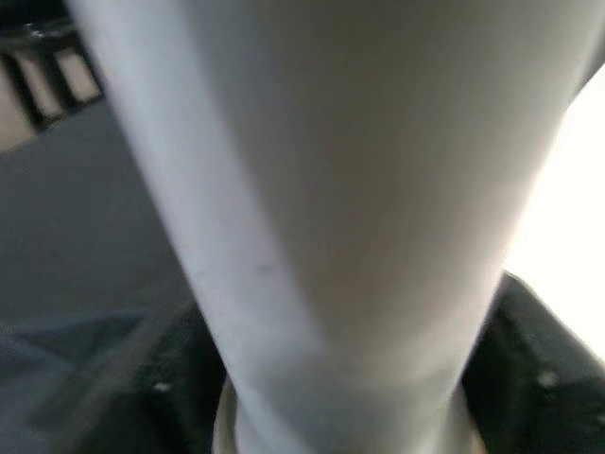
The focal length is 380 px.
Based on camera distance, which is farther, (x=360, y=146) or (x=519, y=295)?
(x=519, y=295)

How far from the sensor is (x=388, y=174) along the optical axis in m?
0.047

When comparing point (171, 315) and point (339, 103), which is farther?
point (171, 315)

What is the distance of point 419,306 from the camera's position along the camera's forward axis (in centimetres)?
6.0

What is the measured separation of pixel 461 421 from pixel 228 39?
7.1 centimetres

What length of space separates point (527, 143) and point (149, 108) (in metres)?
0.050

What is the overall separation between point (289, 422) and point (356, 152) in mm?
45

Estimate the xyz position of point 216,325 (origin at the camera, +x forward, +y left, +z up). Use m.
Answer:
(0.062, 0.014, -0.017)

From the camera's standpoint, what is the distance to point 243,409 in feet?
0.225

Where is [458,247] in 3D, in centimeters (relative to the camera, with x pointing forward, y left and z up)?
(5.7, -2.3, -0.4)

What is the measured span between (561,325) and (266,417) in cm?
5.1

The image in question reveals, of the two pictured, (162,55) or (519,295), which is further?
(519,295)

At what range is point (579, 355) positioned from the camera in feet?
0.192

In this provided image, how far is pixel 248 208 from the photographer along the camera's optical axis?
0.053 meters

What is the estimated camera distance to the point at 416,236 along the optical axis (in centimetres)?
5.3

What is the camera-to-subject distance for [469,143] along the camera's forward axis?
0.048 m

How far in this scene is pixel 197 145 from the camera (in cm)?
4.9

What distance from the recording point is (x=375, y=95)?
4.2 centimetres

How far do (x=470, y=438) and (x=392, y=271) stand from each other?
0.121 ft

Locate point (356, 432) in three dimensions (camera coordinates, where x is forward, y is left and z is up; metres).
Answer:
(0.060, -0.009, -0.033)

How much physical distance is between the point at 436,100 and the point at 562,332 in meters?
0.045
